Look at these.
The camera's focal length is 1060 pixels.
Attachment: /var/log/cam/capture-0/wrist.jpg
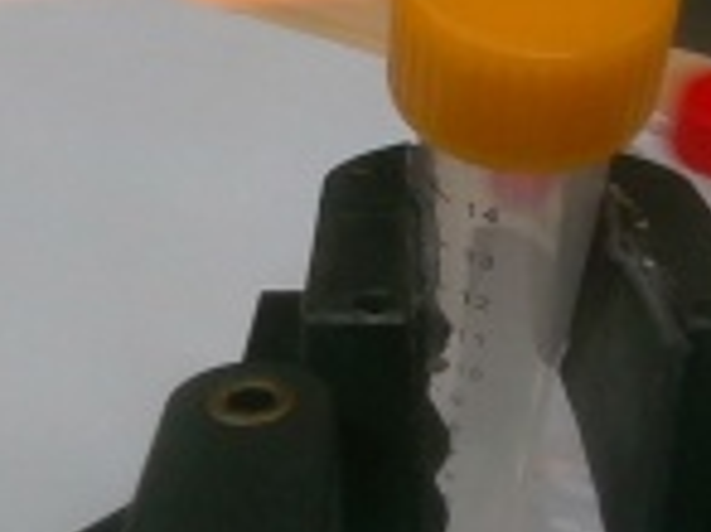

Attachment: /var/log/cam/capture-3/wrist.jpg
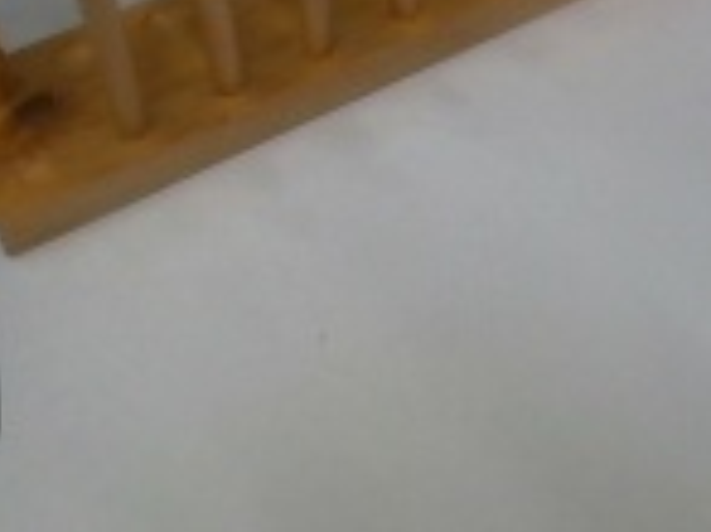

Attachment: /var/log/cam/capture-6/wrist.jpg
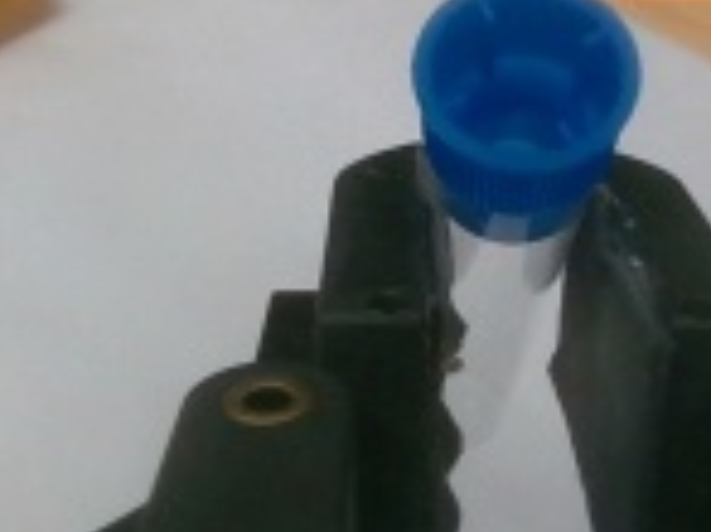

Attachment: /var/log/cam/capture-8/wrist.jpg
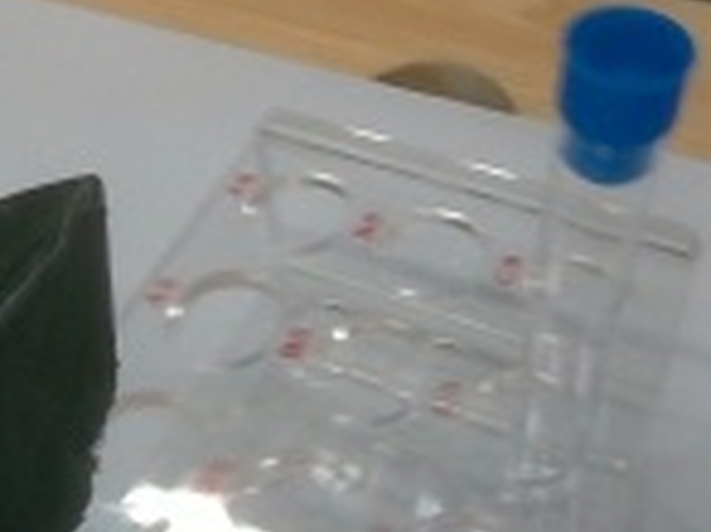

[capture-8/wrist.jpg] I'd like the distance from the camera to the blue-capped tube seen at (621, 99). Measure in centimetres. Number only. 12.4
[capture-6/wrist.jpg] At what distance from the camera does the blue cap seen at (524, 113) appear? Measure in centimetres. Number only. 6.9
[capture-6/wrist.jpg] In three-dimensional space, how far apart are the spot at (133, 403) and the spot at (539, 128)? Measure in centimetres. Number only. 22.7
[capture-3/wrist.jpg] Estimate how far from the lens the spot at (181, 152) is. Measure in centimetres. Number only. 29.7
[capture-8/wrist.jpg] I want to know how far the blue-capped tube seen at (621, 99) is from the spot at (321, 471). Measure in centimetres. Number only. 6.3
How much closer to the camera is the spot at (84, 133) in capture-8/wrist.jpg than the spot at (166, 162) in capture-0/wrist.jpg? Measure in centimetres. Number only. 6.4
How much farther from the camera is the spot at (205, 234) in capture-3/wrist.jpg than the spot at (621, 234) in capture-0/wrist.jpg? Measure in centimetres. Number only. 20.9
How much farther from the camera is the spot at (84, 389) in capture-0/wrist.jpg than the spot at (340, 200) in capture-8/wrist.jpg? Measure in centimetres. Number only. 11.2
